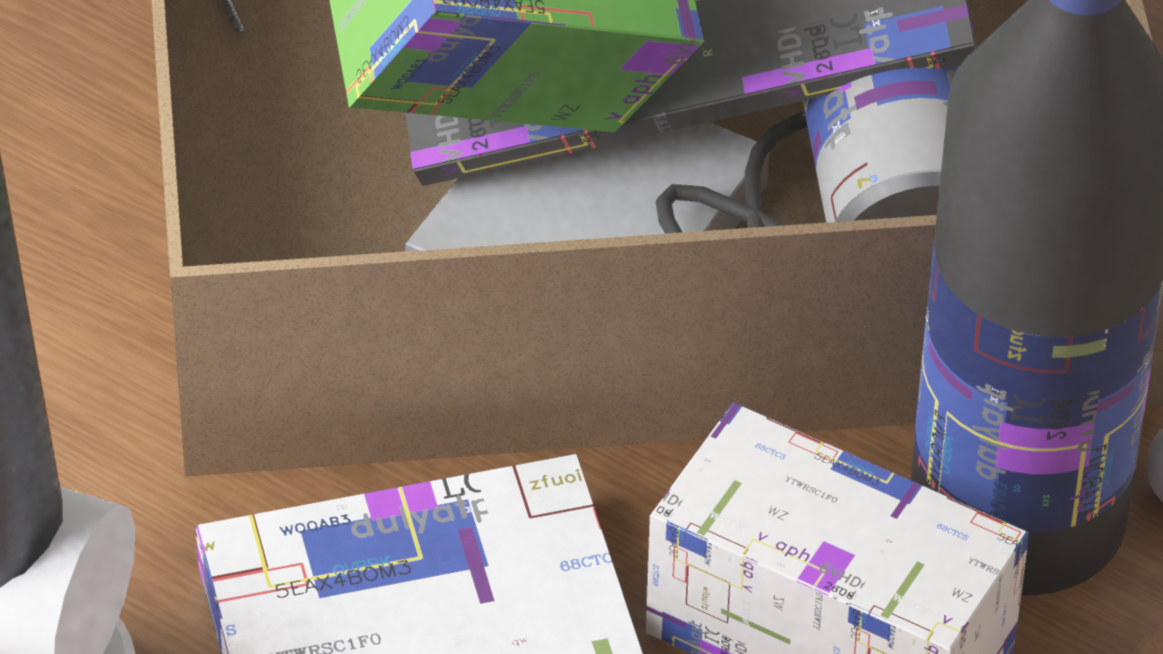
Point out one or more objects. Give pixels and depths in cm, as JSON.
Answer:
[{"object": "bolt", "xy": [233, 17], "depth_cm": 214.3}]

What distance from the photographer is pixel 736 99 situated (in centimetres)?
200.6

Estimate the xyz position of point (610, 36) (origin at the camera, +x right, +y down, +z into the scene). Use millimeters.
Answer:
(11, -114, 1939)

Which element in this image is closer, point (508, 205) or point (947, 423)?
point (947, 423)

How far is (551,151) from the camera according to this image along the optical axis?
2.03m

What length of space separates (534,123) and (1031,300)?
0.872ft

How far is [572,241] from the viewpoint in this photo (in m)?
1.91

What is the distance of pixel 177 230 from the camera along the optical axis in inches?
75.11

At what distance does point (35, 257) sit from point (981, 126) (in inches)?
18.40

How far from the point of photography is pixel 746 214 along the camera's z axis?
202.0 cm

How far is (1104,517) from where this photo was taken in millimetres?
1928

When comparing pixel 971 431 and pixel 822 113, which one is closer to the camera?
pixel 971 431

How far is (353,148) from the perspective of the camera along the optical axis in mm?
2099

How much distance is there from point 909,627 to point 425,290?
234mm

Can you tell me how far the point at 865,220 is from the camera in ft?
6.29

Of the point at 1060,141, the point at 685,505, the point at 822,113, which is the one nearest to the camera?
the point at 1060,141

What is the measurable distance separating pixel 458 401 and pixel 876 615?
8.43 inches

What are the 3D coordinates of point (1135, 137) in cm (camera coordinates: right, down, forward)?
(19.9, -6.8, 177.1)
